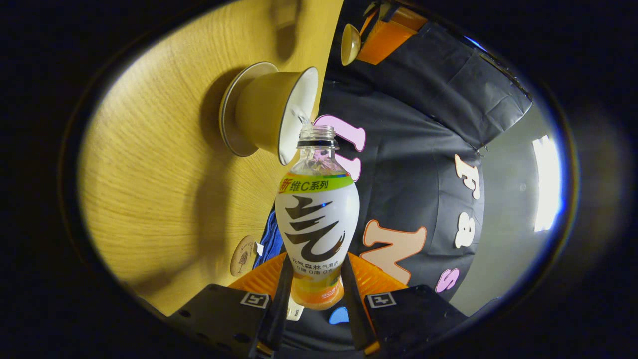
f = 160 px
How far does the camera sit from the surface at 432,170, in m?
0.754 metres from the camera.
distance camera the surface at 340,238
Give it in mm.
Its depth is about 85 millimetres.
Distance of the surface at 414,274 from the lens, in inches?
Around 21.2 inches.
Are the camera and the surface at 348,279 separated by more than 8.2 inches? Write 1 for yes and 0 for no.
0
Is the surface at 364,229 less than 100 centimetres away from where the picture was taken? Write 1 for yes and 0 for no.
1
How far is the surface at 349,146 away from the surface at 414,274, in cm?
~77.0 centimetres
